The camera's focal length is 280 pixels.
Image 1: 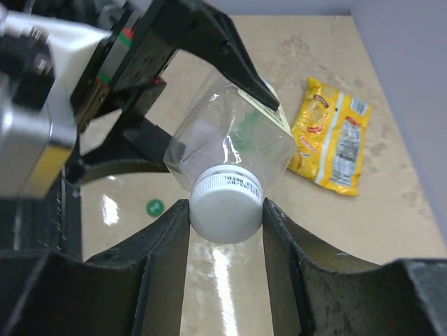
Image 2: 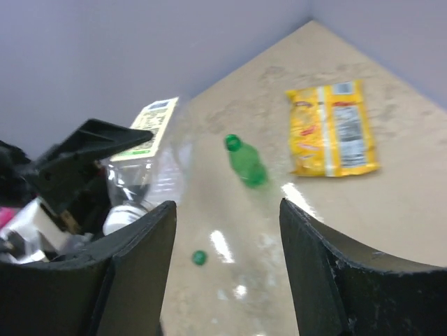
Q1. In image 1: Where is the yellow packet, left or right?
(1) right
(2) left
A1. (1) right

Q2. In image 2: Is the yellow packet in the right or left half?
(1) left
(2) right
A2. (2) right

